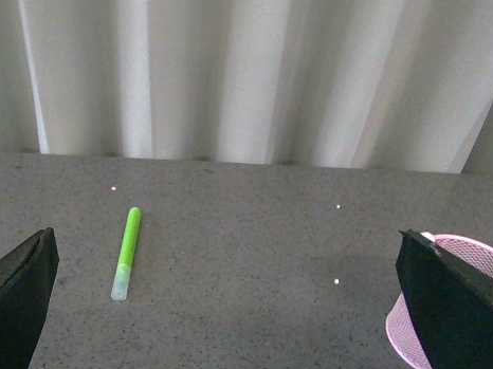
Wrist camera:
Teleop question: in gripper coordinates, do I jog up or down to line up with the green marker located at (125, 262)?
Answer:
The gripper should go down.
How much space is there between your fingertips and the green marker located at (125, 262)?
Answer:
It measures 37.5 centimetres.
